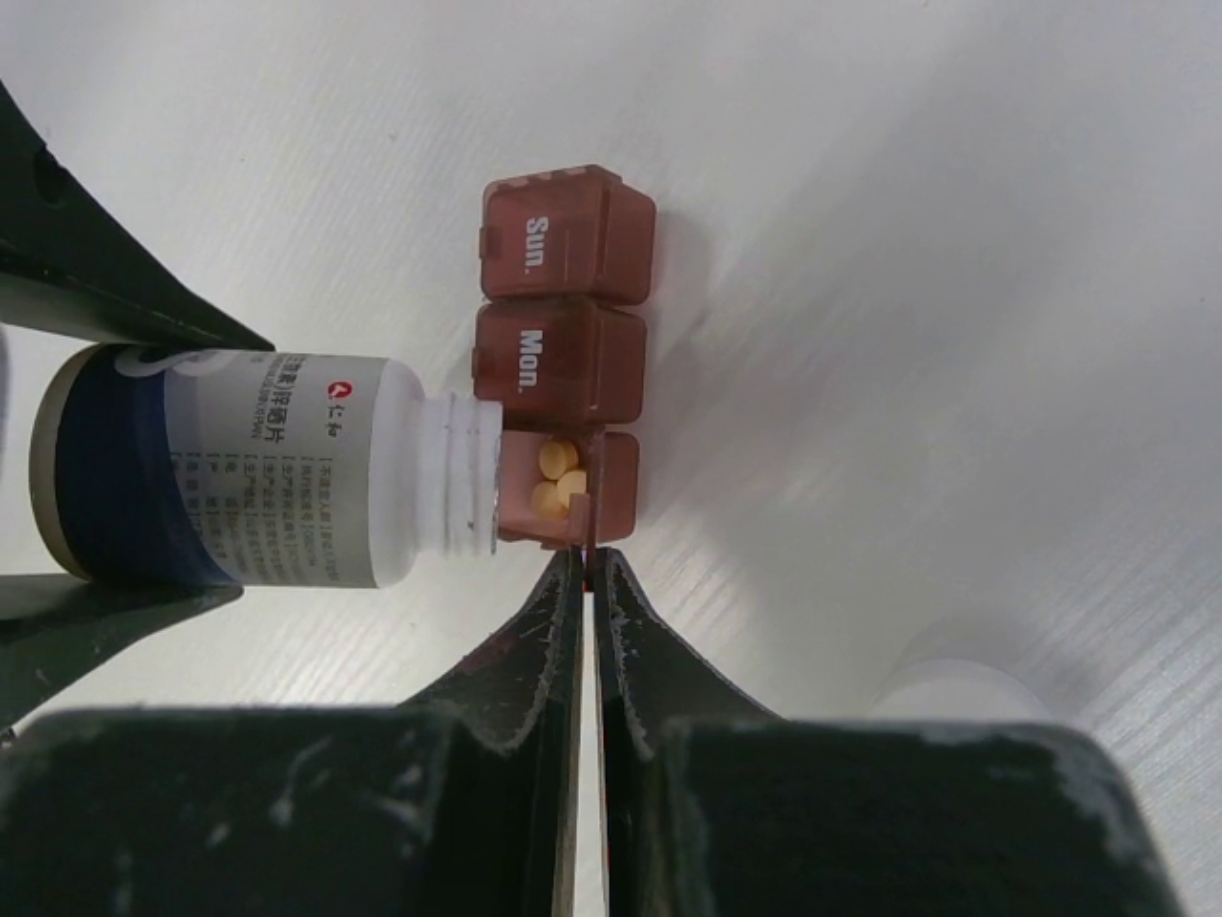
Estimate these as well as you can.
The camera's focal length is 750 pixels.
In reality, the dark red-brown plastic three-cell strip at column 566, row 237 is 41 millimetres wide.
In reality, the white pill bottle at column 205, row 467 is 46 millimetres wide.
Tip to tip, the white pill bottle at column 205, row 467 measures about 84 millimetres.
